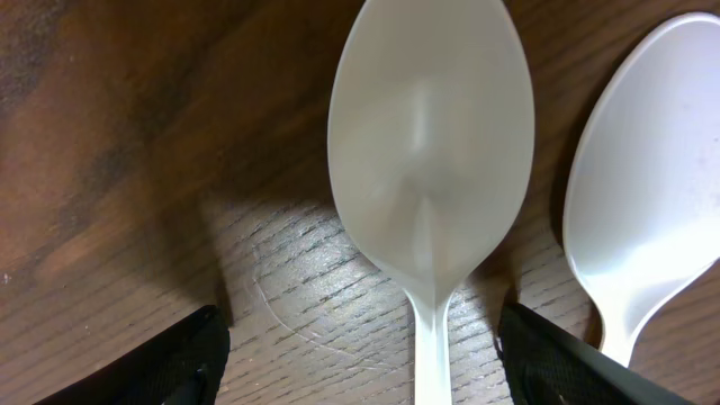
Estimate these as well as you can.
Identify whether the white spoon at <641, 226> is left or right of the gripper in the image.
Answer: Right
